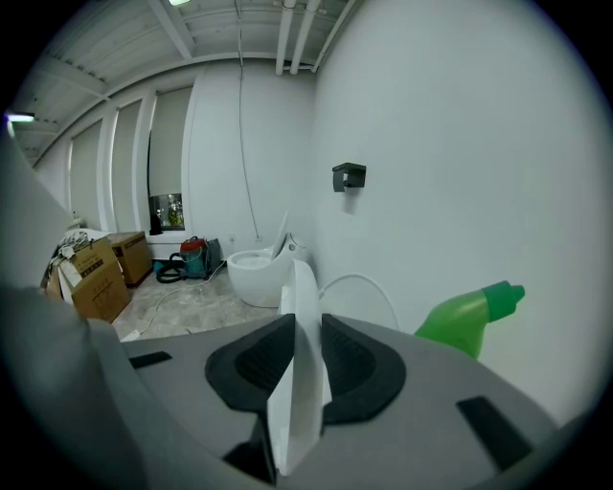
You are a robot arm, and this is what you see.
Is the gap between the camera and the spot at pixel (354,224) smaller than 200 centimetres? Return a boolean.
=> True
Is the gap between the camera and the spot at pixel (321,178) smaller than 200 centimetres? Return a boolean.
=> True
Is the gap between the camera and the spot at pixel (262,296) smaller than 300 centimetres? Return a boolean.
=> True
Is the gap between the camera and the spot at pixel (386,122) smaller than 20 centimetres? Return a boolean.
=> False
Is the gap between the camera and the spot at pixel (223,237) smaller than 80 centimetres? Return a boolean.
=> False
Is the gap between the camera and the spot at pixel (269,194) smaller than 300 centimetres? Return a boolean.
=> True
